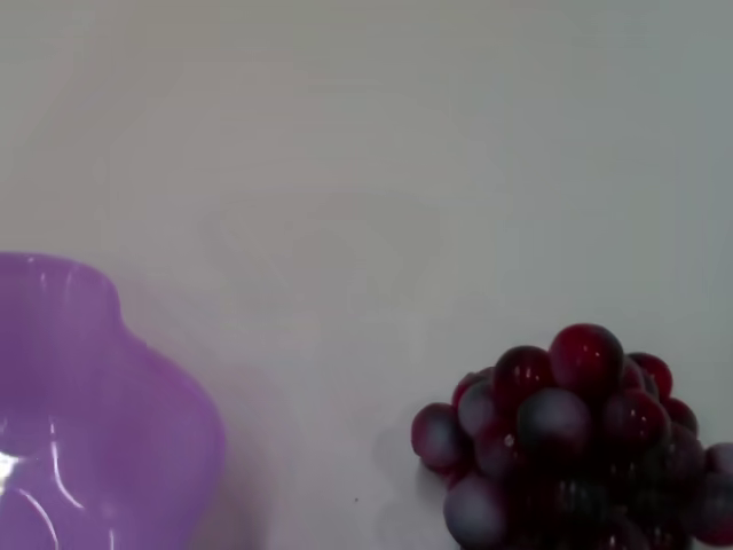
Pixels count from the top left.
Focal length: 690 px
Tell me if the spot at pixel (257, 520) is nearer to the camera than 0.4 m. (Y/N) Y
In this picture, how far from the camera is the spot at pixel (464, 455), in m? 0.209 m from the camera.
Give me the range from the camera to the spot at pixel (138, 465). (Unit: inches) Roughly 8.5 in.
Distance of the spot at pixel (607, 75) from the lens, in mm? I'd say 352 mm.
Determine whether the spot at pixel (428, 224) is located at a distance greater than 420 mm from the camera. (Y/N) N
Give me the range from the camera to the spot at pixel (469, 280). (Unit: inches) Maybe 11.1 in.
